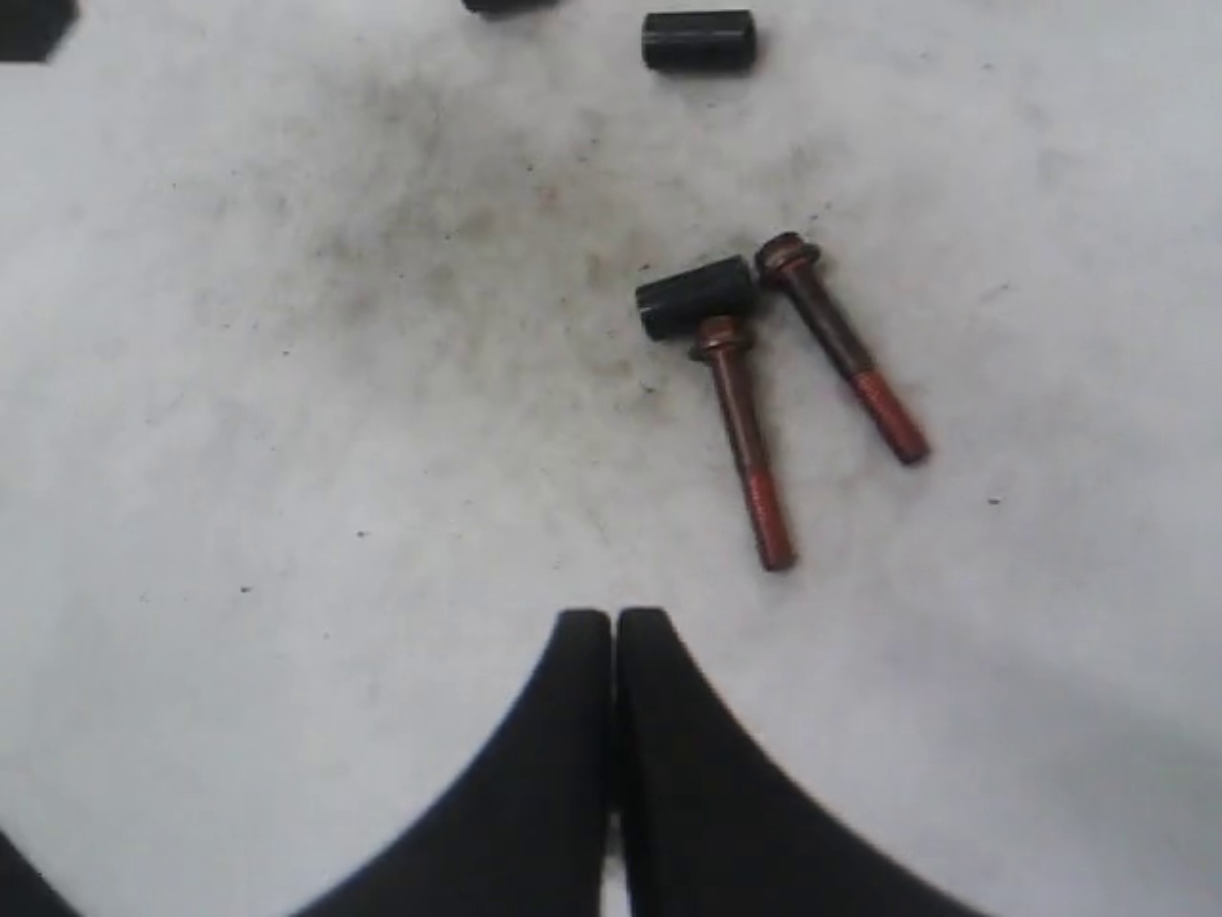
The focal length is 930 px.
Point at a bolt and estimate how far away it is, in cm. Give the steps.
Location: (787, 262)
Edges: (772, 241), (928, 446)
Size in pixels = √((928 − 772)² + (446 − 241)²) = 258 px
Real size ≈ 7.3 cm
Depth = focal length × real size ÷ size in pixels = 930 × 7.3 ÷ 258 = 26.3 cm
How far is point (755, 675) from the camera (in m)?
0.27
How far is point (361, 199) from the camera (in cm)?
34.6
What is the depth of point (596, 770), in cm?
8.1
